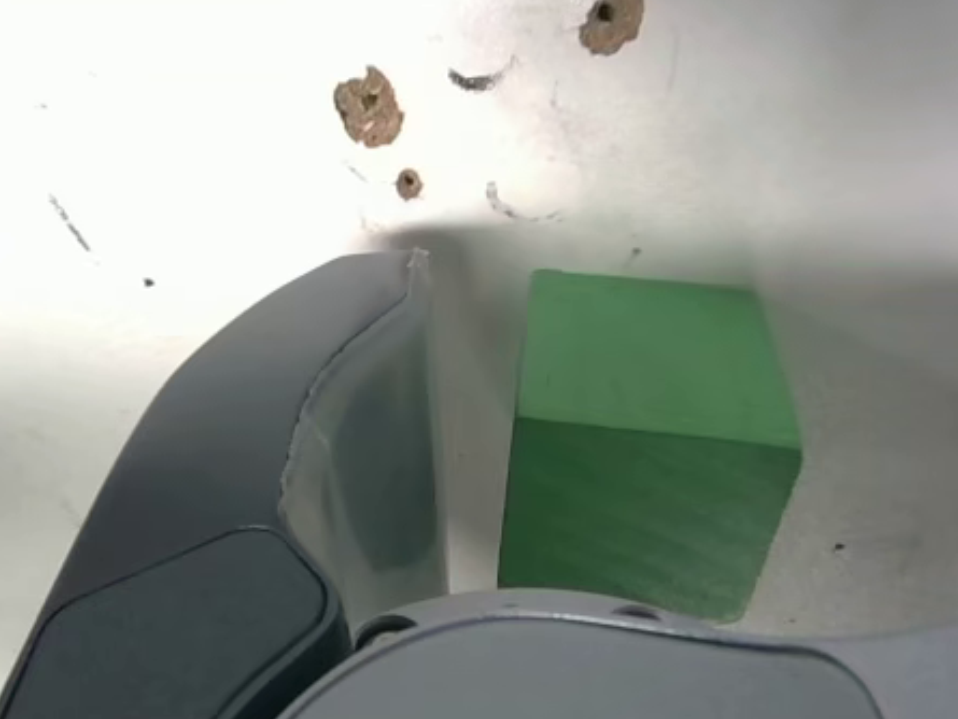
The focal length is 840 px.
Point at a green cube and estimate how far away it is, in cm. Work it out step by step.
Location: (651, 433)
Edge pixels: (515, 429), (799, 462)
Apparent span = √((799 - 515)² + (462 - 429)²) = 286 px
Physical span ≈ 3.7 cm
Depth = focal length × physical span / apparent span = 840 × 3.7 / 286 = 10.9 cm
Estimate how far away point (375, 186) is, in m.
0.142
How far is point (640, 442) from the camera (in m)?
0.112
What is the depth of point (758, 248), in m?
0.137
